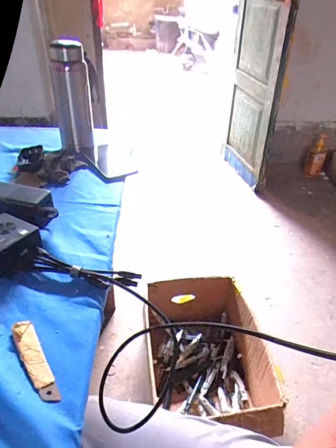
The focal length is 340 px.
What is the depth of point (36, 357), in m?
0.363
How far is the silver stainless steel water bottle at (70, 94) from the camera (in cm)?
76.6
